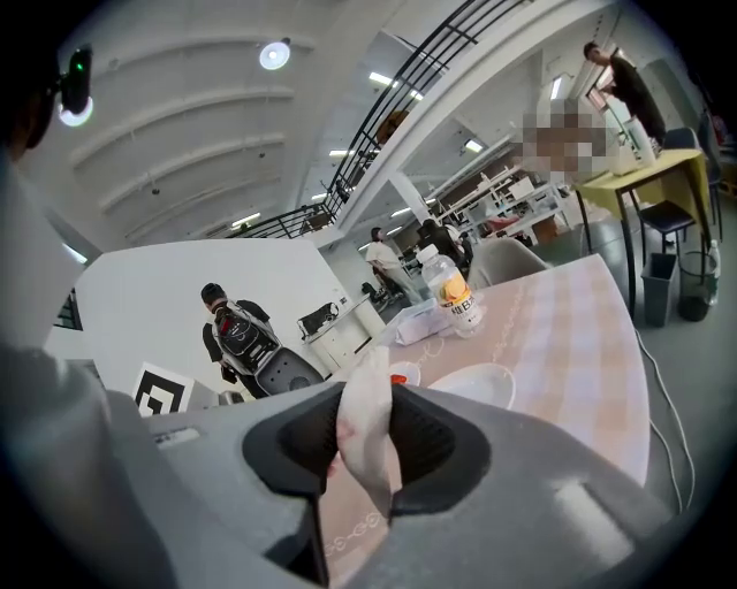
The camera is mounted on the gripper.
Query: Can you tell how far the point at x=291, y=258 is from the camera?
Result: Roughly 233.7 centimetres from the viewpoint.
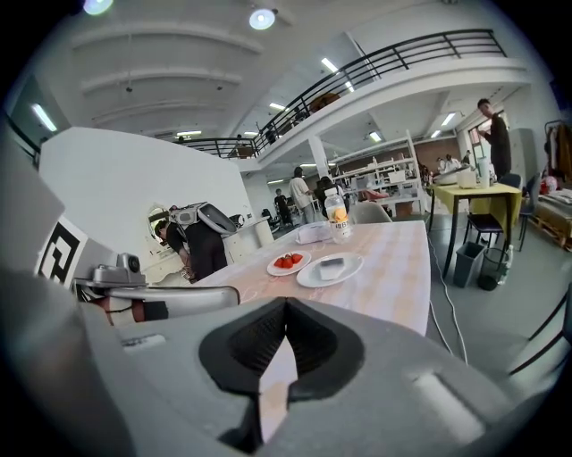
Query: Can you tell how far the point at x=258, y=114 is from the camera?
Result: Roughly 416.4 centimetres from the viewpoint.
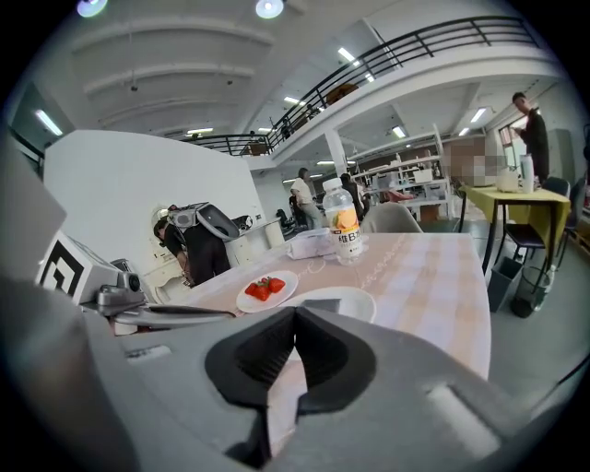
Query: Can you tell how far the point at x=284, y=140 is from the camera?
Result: Roughly 369.9 centimetres from the viewpoint.
